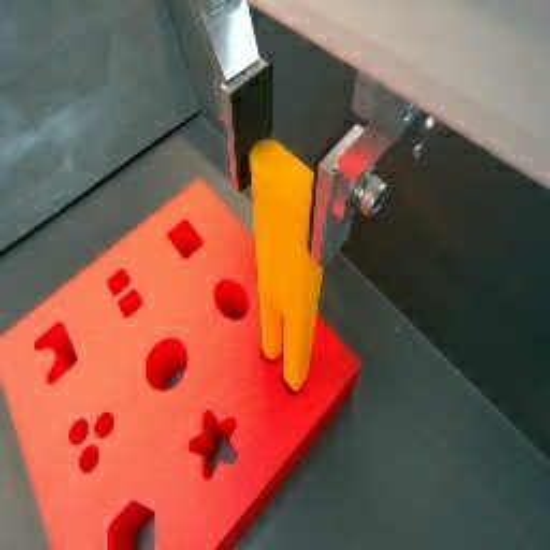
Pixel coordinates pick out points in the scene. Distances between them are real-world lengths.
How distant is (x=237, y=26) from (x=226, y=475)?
209 mm

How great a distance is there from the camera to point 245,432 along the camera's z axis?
0.817 feet

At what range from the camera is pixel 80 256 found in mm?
394

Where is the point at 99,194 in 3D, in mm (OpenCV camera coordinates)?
(-222, -79, 438)

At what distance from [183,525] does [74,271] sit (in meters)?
0.27

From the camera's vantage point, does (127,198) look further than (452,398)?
Yes

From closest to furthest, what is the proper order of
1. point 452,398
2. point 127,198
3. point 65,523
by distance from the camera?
point 65,523
point 452,398
point 127,198

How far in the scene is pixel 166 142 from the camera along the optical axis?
476 mm

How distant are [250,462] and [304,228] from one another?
154 mm

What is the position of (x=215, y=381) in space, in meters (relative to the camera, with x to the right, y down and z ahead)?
(-0.042, 0.064, 0.267)

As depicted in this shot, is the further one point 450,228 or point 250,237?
point 250,237

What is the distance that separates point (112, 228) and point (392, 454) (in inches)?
14.13

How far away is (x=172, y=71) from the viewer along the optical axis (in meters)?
0.48

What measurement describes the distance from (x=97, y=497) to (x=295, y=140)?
304 millimetres

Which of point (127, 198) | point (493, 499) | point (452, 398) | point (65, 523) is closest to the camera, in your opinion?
point (65, 523)

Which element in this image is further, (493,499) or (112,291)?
(112,291)

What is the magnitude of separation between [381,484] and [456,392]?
9.7 centimetres

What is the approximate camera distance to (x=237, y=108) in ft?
0.45

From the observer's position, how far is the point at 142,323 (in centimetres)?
29.5

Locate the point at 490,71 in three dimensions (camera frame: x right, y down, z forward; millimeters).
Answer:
(38, -26, 57)

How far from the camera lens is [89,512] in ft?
0.76

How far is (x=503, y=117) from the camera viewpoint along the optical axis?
5.8 cm

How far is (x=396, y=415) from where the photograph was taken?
0.29 m
